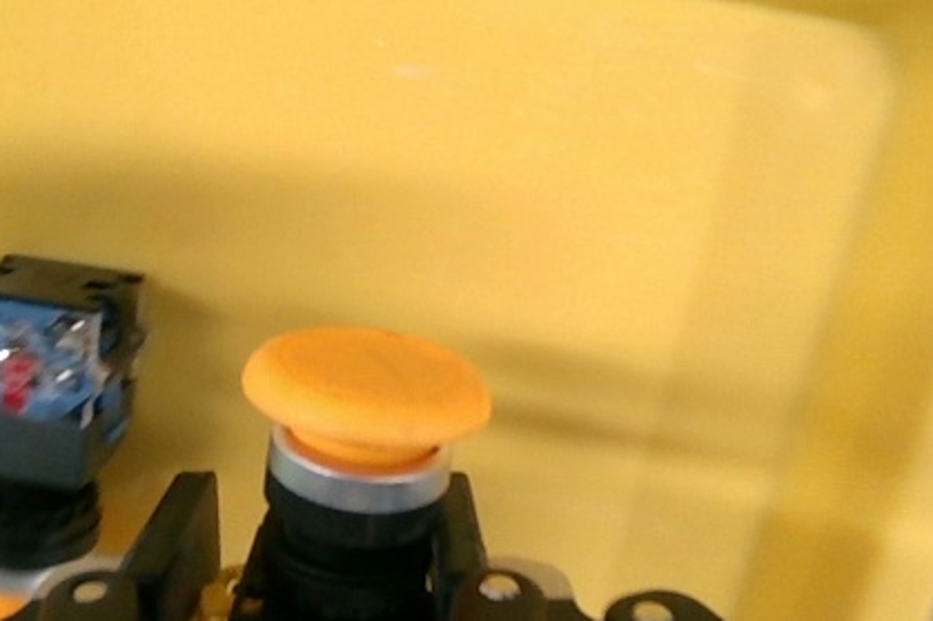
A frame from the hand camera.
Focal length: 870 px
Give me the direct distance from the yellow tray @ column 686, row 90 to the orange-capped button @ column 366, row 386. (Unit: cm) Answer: 9.9 cm.
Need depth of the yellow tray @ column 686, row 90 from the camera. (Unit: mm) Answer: 181 mm.
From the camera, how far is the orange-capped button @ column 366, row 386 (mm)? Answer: 133 mm.
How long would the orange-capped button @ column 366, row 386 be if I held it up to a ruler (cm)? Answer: 3.9 cm.
